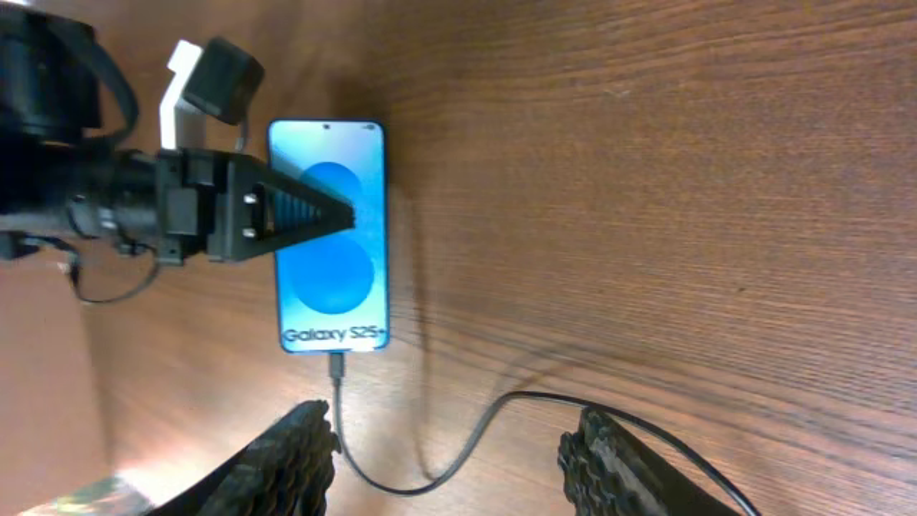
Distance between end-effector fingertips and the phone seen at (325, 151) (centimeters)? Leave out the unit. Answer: 24.7
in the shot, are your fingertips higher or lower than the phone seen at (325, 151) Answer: lower
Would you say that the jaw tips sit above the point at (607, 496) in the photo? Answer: yes
